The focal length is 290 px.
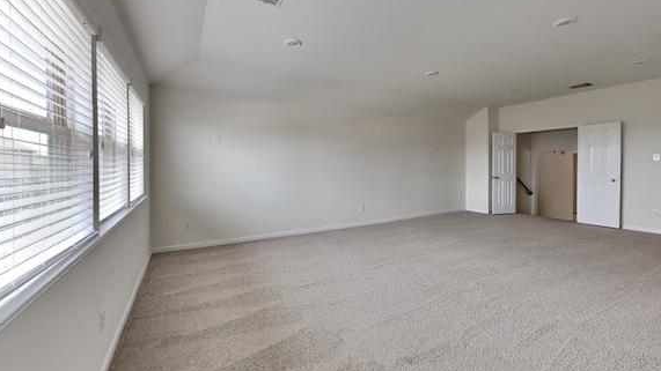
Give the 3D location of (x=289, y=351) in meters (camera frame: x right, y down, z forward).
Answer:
(-0.26, 1.07, 1.87)

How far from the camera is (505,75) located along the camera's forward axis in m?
4.17

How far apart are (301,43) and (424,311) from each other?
2.76m

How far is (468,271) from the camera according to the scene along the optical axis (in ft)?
10.5

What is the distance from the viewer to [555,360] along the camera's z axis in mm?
1774

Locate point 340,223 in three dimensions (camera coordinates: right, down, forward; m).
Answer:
(0.19, 0.71, 5.39)

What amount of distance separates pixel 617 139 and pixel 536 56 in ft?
10.1

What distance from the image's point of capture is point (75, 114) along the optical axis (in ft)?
4.48

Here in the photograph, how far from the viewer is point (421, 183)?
21.1 ft

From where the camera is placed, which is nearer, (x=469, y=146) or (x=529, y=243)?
(x=529, y=243)

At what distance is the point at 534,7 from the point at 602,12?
0.68 meters

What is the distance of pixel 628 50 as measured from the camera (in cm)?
333

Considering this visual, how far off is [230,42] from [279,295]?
2530 millimetres

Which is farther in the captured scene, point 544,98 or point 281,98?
point 544,98

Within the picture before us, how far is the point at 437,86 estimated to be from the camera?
460 centimetres

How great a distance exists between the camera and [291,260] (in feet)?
11.8

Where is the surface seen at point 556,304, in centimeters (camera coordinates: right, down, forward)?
(187, 98, 243)

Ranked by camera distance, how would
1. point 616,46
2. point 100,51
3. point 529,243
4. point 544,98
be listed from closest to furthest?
point 100,51, point 616,46, point 529,243, point 544,98

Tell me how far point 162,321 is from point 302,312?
1.07 metres

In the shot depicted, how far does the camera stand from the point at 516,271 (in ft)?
10.4

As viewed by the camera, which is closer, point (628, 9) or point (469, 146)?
point (628, 9)

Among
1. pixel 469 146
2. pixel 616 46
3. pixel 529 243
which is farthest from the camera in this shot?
pixel 469 146

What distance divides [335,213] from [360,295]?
2.70 meters
